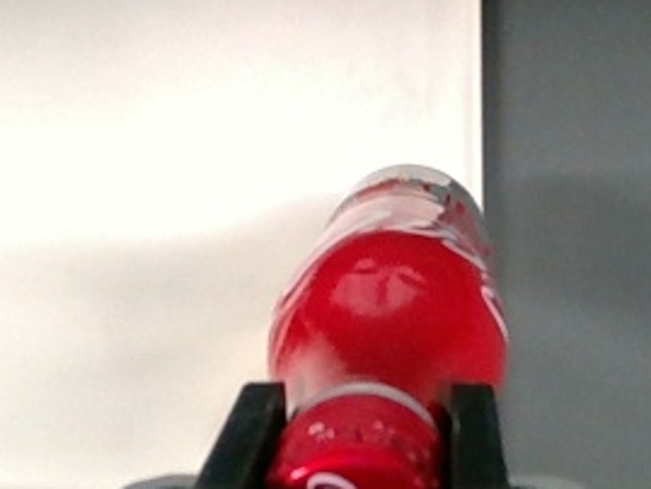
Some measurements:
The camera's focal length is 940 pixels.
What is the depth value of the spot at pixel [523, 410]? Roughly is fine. Estimated at 0.41 m.
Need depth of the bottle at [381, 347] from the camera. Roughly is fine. Somewhere near 0.17 m.
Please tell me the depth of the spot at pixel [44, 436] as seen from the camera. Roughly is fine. Close to 0.46 m.
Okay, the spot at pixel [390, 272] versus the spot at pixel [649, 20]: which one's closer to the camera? The spot at pixel [390, 272], it seems.
